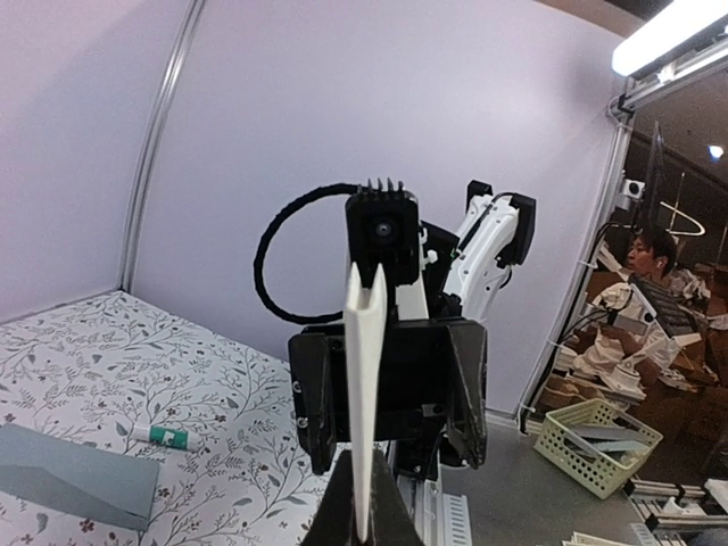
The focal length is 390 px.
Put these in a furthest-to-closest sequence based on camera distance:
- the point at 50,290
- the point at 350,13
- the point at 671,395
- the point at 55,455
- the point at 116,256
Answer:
1. the point at 671,395
2. the point at 116,256
3. the point at 350,13
4. the point at 50,290
5. the point at 55,455

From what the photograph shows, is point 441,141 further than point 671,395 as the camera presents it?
No

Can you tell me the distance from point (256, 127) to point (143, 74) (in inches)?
12.21

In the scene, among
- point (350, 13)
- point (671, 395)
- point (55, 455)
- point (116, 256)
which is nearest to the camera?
point (55, 455)

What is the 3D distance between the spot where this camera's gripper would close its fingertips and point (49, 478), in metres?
0.437

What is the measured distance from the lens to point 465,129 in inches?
28.88

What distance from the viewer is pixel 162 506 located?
0.334m

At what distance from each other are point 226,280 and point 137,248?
28.0 centimetres

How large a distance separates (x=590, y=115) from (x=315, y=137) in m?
0.595

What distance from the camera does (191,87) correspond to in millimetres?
811

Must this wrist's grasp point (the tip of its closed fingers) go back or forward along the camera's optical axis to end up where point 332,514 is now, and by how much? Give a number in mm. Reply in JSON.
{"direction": "back", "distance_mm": 30}

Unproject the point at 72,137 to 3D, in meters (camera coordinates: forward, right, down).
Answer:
(0.589, -0.567, -0.257)

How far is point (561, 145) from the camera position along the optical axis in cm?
70.6

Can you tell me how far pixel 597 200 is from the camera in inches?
27.84

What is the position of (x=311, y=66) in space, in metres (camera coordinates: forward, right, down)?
(0.763, -0.107, -0.437)

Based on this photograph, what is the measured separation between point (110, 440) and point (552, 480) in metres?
0.714

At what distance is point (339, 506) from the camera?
6.6cm

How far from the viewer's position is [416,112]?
2.441ft

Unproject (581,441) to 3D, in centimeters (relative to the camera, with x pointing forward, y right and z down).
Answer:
(58.8, 40.9, 32.2)

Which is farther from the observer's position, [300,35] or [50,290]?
[300,35]

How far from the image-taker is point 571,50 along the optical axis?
0.669 meters

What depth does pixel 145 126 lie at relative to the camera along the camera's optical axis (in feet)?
2.620

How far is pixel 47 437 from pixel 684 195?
187.72 inches

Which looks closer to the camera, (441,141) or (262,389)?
(262,389)

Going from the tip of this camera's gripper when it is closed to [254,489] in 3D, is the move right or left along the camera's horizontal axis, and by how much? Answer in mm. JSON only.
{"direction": "left", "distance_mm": 132}

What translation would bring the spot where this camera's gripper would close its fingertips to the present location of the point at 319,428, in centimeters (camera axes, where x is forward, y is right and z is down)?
(4.8, -1.6, 1.0)

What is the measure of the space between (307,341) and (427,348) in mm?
64
